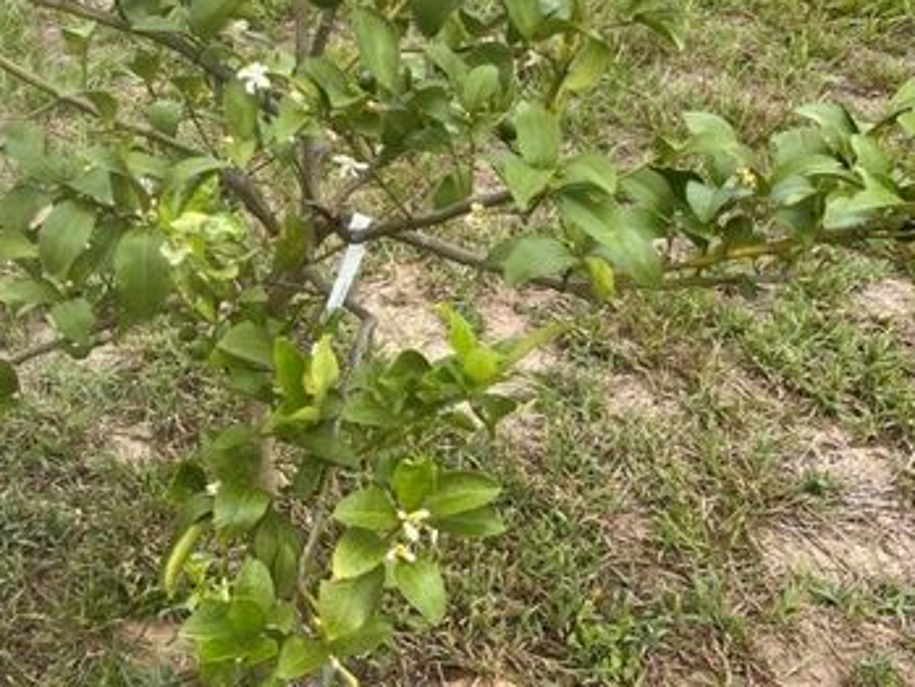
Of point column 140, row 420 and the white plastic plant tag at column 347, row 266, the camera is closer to the white plastic plant tag at column 347, row 266.
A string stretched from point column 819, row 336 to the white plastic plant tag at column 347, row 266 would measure 0.82 m.
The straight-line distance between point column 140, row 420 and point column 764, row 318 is 0.74 m.
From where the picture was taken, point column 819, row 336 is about 2.41 m away.
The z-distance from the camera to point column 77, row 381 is 2.35 m.
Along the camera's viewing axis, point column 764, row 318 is 2.46 m out.
